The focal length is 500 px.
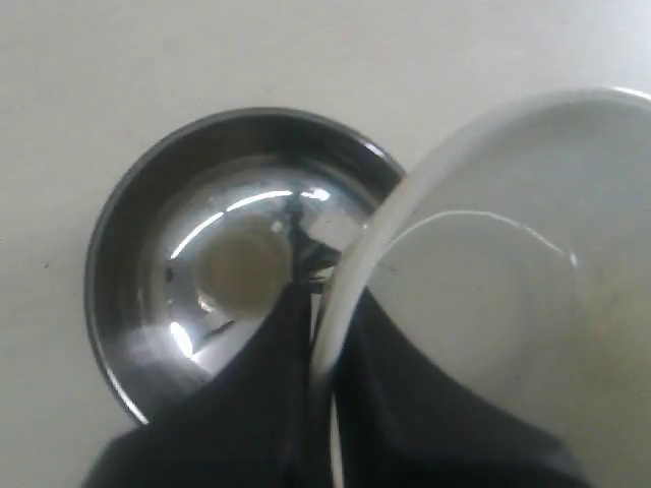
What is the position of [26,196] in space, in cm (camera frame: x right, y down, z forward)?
(-14.2, -1.2, 24.3)

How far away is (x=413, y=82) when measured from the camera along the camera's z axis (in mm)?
307

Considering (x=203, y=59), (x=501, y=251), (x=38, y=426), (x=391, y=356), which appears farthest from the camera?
(x=203, y=59)

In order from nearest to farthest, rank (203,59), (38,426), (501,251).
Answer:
(501,251), (38,426), (203,59)

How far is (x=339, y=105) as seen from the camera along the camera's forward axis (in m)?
0.292

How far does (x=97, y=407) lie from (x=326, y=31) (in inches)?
9.24

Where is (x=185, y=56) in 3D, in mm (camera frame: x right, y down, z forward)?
(-75, -89, 273)

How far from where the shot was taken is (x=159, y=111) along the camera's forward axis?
26.5 cm

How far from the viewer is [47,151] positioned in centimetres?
24.8

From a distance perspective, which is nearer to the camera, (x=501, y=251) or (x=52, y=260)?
(x=501, y=251)

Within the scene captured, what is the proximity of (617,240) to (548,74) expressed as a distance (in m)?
0.200

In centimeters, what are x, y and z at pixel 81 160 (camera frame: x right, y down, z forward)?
(-12.0, -3.1, 25.1)

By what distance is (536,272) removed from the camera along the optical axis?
0.581 feet

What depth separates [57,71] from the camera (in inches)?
10.02

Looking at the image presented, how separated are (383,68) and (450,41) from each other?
0.051 meters

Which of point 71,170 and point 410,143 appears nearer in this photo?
point 71,170

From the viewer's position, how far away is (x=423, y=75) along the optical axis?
1.016 ft

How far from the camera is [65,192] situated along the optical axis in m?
0.247

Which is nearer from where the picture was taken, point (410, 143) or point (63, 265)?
point (63, 265)

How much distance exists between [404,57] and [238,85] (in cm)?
10.4

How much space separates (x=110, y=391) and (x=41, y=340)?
0.131ft

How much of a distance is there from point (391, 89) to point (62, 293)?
21.0cm

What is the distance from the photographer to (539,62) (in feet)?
1.098
